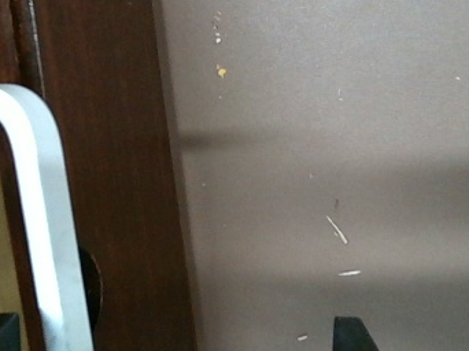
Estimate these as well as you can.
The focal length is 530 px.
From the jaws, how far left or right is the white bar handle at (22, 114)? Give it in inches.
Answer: left: 1.6 in
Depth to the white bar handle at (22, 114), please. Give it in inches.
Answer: 5.6 in
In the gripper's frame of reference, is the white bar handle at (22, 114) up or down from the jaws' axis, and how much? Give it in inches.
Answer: up: 2.7 in
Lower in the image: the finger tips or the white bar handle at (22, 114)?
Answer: the finger tips
